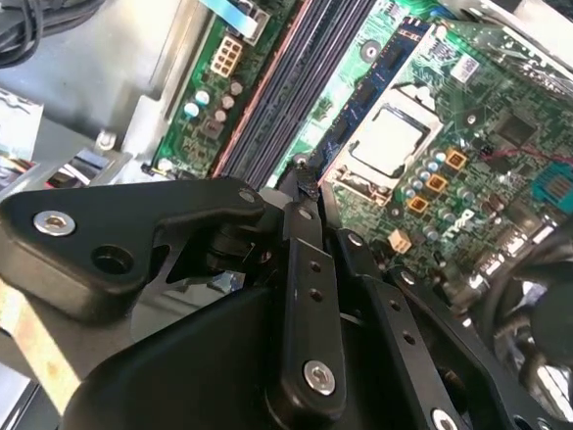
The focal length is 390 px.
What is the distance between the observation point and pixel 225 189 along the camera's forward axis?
11.1cm

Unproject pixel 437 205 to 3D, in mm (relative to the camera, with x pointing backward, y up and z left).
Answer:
(-262, 7, -103)

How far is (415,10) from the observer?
200 millimetres

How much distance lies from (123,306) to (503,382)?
8.3cm

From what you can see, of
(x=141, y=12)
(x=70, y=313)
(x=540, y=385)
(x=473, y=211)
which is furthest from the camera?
(x=473, y=211)

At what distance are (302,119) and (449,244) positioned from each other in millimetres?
145

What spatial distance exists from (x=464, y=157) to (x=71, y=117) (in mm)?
246

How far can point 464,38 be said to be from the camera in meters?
0.20

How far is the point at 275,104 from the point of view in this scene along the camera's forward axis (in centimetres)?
21.6

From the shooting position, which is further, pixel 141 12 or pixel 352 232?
pixel 141 12

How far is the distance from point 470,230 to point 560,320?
0.306 ft

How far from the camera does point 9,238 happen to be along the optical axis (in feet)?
0.21

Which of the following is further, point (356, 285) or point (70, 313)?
point (356, 285)

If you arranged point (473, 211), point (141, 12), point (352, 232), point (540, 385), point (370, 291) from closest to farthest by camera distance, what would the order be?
point (370, 291) → point (352, 232) → point (540, 385) → point (141, 12) → point (473, 211)

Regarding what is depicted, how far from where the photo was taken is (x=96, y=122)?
0.804ft

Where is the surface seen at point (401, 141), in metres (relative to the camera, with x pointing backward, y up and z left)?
(-0.232, 0.044, -0.069)

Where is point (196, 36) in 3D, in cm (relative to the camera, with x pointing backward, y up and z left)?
(-21.5, 10.0, 5.0)

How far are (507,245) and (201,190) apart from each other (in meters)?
0.25

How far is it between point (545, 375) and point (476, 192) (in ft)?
0.39

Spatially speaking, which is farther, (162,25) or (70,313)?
(162,25)

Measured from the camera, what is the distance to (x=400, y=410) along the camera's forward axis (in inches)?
2.63

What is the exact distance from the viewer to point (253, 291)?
0.09 metres

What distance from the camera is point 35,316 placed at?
64mm
